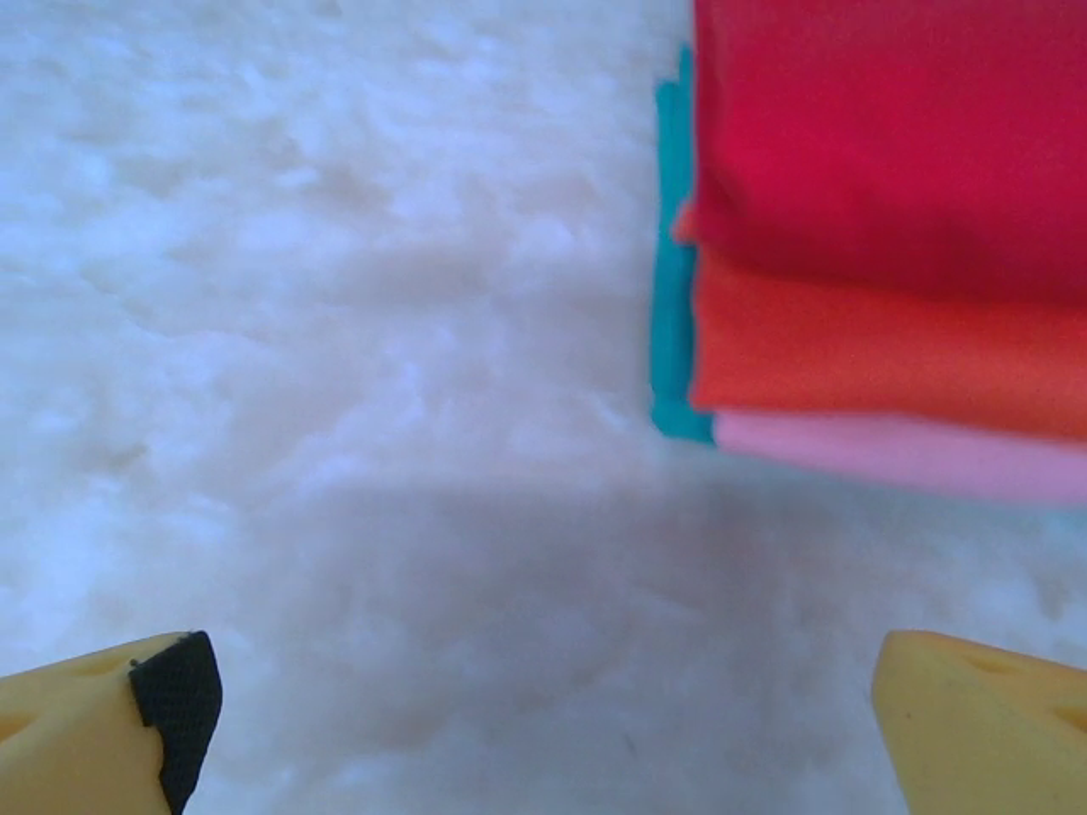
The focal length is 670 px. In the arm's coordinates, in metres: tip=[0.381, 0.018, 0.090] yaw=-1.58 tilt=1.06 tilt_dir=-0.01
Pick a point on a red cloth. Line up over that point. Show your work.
Red cloth: at (892, 143)
Spot straight below the gripper: (540, 753)
Gap right in the picture ≈ 0.070 m
Gap up in the picture ≈ 0.098 m
Picture right, in the arm's axes = (cos(yaw), sin(yaw)) = (cos(-1.58), sin(-1.58)) = (-0.009, -1.000)
Picture up, in the arm's axes = (-sin(yaw), cos(yaw)) = (1.000, -0.009)
Move = gap right × picture right + gap up × picture up = 0.070 × (-0.009, -1.000) + 0.098 × (1.000, -0.009) = (0.097, -0.071) m
New position = tip + move = (0.381, 0.018) + (0.097, -0.071) = (0.478, -0.053) m
Distance to move = √(0.097² + (-0.071)²) = 0.120 m
Lined up already (within 0.02 m)? 0.120 ≥ 0.02, so no
